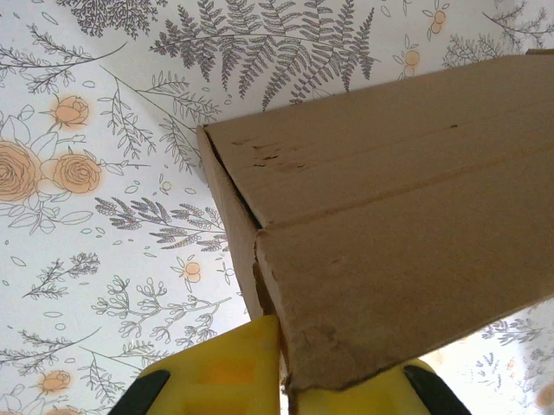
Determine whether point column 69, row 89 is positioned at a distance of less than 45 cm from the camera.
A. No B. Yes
B.
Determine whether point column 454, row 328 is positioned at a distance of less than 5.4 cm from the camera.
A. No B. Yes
A.
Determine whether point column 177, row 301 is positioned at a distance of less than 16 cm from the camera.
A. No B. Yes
A.
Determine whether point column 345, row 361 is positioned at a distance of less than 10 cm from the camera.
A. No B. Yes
B.
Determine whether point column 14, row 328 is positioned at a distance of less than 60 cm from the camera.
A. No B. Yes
B.
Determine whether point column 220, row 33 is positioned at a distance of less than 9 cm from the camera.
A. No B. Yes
A.
